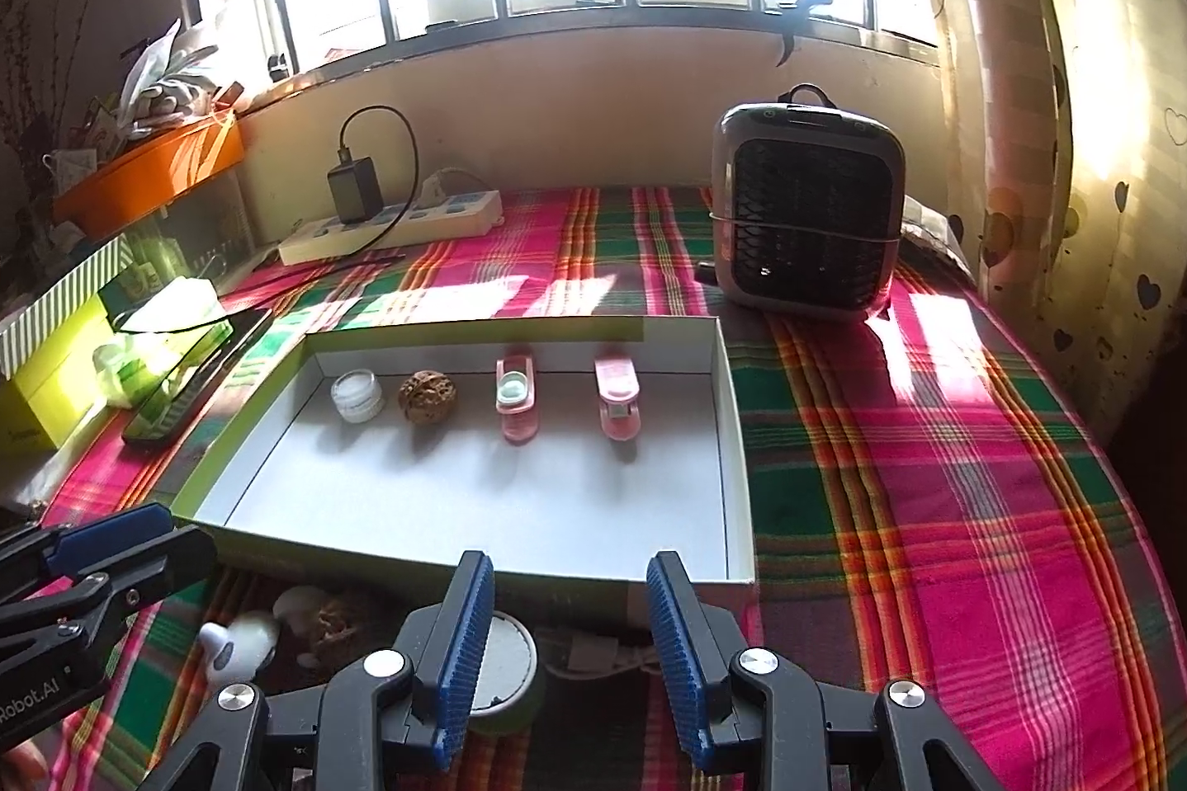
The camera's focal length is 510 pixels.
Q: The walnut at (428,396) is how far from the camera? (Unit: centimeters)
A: 23.9 centimeters
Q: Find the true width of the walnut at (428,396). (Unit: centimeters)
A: 2.9 centimeters
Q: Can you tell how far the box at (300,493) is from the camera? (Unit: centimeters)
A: 22.8 centimeters
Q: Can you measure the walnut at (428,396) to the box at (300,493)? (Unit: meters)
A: 0.082 meters
